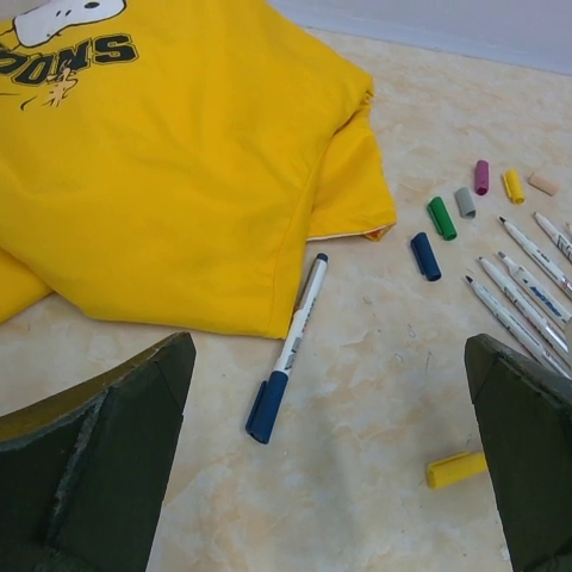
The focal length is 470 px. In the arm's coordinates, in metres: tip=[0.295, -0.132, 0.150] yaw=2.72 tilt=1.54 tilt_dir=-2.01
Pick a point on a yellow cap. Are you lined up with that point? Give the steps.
Yellow cap: at (514, 187)
Spot straight below the gripper: (261, 469)
Offset right in the picture ≈ 0.224 m
Offset up in the picture ≈ 0.288 m
Picture right, in the arm's axes = (cos(yaw), sin(yaw)) = (cos(2.72), sin(2.72)) = (-0.912, 0.409)
Picture up, in the arm's axes = (-sin(yaw), cos(yaw)) = (-0.409, -0.912)
Move = offset right × picture right + offset up × picture up = 0.224 × (-0.912, 0.409) + 0.288 × (-0.409, -0.912) = (-0.322, -0.171) m
Goal = tip + move = (0.295, -0.132) + (-0.322, -0.171) = (-0.027, -0.303) m
Length of the move = √((-0.322)² + (-0.171)²) = 0.365 m
Lined up (within 0.02 m)? 0.365 ≥ 0.02, so no
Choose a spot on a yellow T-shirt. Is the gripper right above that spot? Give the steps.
Yellow T-shirt: at (148, 155)
Spot straight below the gripper: (261, 469)
Offset right in the picture ≈ -0.093 m
Offset up in the picture ≈ 0.154 m
Picture right, in the arm's axes = (cos(yaw), sin(yaw)) = (cos(2.72), sin(2.72)) = (-0.912, 0.409)
Picture up, in the arm's axes = (-sin(yaw), cos(yaw)) = (-0.409, -0.912)
Move = offset right × picture right + offset up × picture up = -0.093 × (-0.912, 0.409) + 0.154 × (-0.409, -0.912) = (0.022, -0.178) m
Goal = tip + move = (0.295, -0.132) + (0.022, -0.178) = (0.317, -0.310) m
Length of the move = √(0.022² + (-0.178)²) = 0.179 m
Lined up (within 0.02 m)? 0.179 ≥ 0.02, so no
